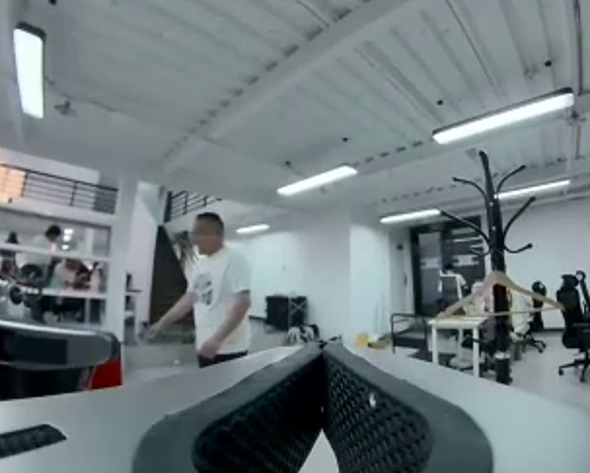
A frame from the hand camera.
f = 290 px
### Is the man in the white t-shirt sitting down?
No, he's standing.

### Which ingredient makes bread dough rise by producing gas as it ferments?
Yeast

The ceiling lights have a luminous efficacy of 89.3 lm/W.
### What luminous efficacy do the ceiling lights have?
89.3 lm/W

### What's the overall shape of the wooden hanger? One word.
Triangular

### What's the camera depth reading for pixel x=90, y=308, in feet? Leave out the unit.
12.2

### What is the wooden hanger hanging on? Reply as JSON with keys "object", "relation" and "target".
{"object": "wooden hanger", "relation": "on", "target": "black coat rack"}

